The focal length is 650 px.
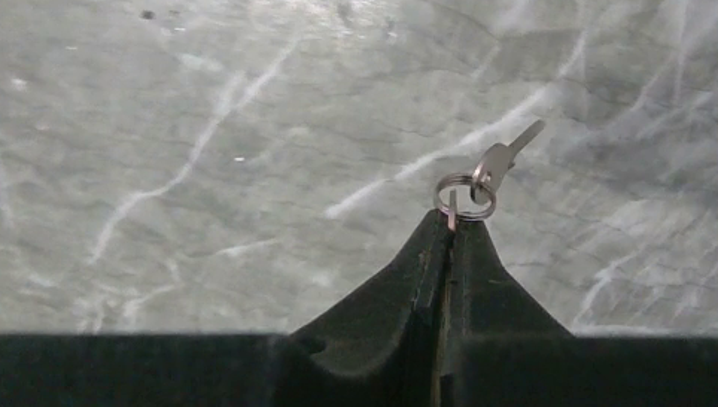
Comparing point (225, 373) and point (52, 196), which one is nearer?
point (225, 373)

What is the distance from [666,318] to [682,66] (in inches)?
3.09

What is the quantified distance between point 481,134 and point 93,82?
123 mm

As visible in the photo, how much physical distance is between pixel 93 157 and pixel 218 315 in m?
0.070

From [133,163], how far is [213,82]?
0.156 ft

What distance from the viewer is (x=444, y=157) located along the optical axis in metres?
0.181

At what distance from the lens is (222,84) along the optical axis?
0.197m

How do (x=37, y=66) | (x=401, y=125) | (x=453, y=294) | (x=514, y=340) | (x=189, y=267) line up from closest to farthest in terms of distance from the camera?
(x=514, y=340)
(x=453, y=294)
(x=401, y=125)
(x=37, y=66)
(x=189, y=267)

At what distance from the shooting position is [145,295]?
0.854ft

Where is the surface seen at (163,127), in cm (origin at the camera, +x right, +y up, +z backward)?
(-6.0, 2.4, -21.4)

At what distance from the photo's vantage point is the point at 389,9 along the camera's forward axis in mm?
165

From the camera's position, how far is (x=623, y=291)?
0.183 m

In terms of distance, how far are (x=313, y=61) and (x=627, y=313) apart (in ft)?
0.386

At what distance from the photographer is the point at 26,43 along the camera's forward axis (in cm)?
21.7

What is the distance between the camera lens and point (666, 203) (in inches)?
6.42

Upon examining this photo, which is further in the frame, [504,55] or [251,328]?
[251,328]

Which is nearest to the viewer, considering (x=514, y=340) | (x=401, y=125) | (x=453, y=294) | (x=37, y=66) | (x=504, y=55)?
(x=514, y=340)

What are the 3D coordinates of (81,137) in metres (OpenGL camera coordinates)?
(-0.089, 0.022, -0.229)

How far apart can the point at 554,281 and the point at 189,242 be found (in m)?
0.125

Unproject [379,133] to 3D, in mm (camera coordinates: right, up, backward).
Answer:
(6, 20, -186)

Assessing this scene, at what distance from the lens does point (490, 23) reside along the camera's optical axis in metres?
0.156

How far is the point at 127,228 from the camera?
0.245m

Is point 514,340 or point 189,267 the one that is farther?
point 189,267
